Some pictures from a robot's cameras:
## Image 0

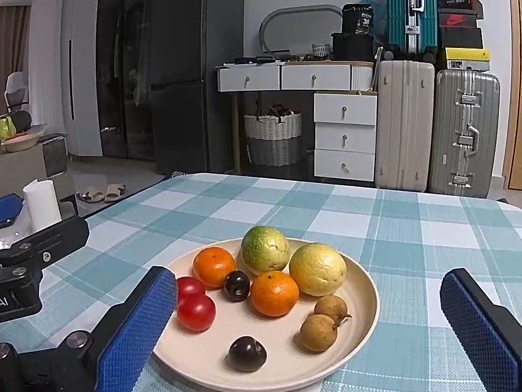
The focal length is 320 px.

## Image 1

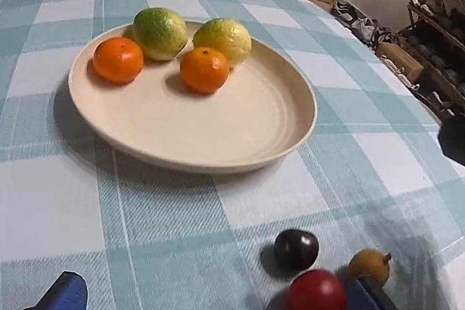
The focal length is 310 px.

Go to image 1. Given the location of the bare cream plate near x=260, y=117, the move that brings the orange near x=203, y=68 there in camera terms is 5.1cm right, 3.9cm down and 2.0cm forward.
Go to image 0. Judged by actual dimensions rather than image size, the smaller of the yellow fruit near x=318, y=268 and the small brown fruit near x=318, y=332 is the small brown fruit.
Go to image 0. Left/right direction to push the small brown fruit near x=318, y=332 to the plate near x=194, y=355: left.
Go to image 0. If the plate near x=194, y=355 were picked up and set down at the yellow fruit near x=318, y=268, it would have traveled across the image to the right.
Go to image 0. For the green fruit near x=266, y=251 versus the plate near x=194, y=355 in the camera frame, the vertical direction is up.
